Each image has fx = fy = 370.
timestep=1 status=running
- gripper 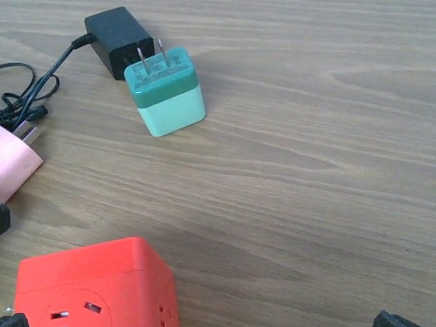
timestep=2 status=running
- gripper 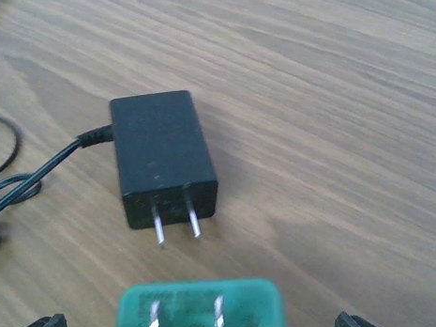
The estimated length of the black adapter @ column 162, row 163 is fifty-three millimetres.
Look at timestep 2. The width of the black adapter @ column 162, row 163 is thirty-three millimetres.
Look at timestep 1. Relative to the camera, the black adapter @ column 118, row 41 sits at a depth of two hundred fifty-eight millimetres.
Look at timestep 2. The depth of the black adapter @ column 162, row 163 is one hundred thirty millimetres.
